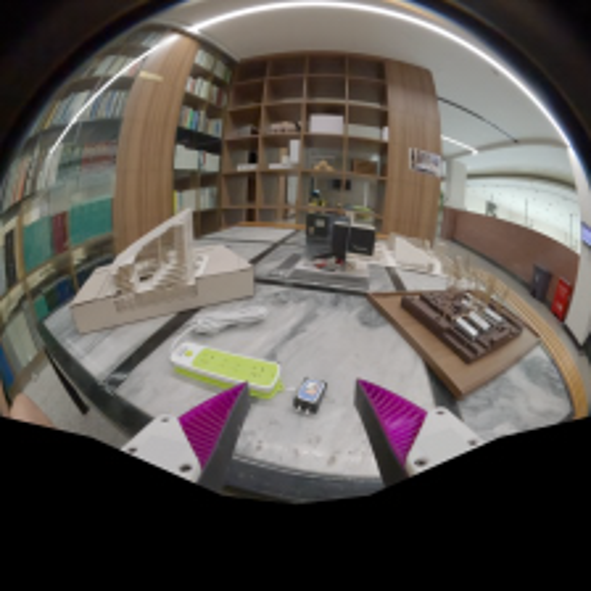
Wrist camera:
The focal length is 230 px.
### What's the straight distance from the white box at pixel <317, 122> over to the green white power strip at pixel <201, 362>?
I get 124 inches.

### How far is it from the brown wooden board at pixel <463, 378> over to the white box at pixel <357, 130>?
They're about 245 inches apart.

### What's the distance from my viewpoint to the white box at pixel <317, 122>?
It's about 94 inches away.

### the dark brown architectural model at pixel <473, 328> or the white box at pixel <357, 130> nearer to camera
The dark brown architectural model, I think.

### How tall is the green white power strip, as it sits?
I'd say 1 inch.

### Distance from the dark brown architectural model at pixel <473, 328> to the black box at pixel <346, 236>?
approx 21 inches

